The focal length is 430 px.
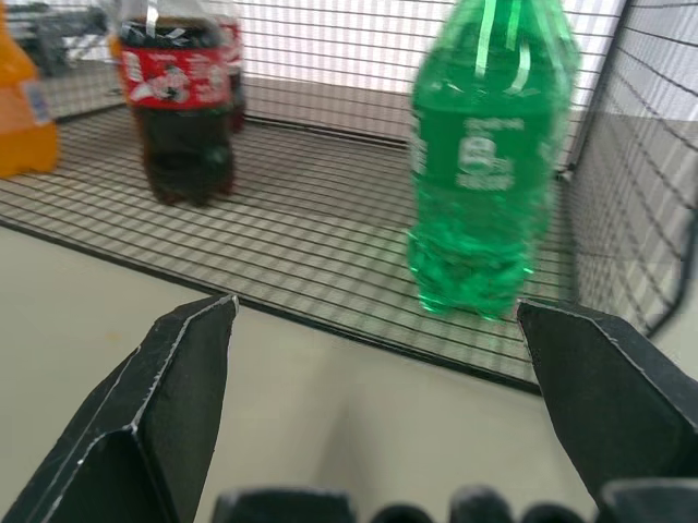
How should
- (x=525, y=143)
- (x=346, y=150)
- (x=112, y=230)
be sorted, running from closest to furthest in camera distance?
(x=525, y=143) → (x=112, y=230) → (x=346, y=150)

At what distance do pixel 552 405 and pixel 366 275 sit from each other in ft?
0.51

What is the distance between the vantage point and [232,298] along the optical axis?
98 millimetres

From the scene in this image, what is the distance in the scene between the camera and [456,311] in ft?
0.71

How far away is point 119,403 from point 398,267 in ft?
0.65

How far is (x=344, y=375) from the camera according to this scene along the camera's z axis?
0.18 metres

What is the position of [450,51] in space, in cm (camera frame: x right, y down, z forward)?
(3.9, -7.7, 15.8)

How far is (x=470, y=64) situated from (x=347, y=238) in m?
0.14

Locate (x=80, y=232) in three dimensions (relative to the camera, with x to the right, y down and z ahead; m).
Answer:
(-0.163, -0.018, 0.266)

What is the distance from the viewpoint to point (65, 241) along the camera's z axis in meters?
0.26

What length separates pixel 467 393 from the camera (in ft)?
0.57

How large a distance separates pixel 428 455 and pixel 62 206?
285 millimetres

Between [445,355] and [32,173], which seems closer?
[445,355]

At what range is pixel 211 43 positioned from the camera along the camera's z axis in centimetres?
25.8

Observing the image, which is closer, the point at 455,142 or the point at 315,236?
the point at 455,142

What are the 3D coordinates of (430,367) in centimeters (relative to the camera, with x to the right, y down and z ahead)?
(3.7, 4.5, 18.4)

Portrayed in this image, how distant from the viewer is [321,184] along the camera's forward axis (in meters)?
0.34

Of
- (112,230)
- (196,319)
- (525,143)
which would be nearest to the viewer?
(196,319)

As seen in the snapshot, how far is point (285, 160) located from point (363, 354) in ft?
0.78

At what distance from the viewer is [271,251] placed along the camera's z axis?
25.6 centimetres

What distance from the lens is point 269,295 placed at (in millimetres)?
221
